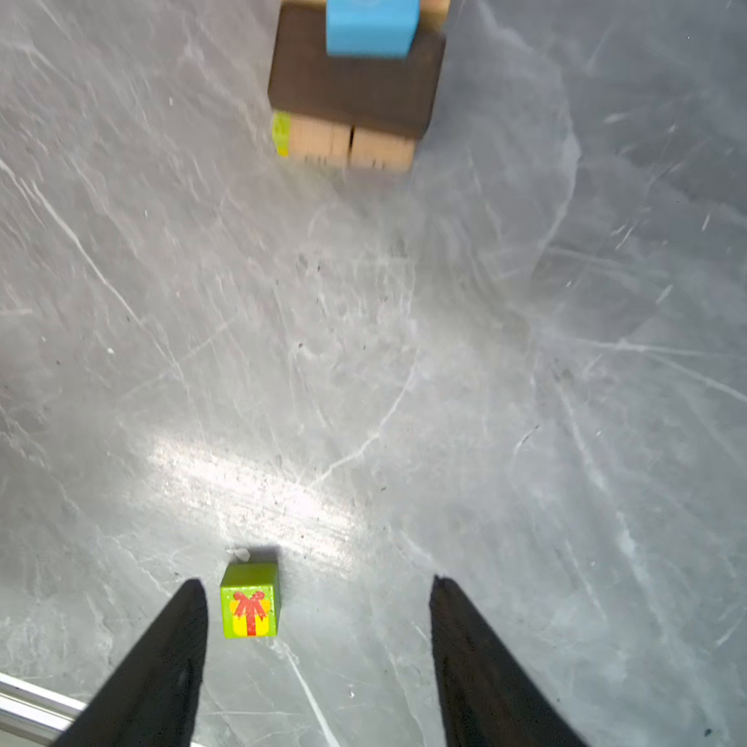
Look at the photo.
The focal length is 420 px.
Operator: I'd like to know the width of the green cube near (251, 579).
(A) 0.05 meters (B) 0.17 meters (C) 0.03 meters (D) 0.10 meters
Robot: (C) 0.03 meters
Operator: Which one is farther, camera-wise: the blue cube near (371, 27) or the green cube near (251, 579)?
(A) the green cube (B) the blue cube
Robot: (A) the green cube
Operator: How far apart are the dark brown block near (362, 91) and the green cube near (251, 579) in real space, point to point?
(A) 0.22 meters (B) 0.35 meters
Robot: (A) 0.22 meters
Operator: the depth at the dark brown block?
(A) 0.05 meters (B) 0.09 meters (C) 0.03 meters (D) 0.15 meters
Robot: (D) 0.15 meters
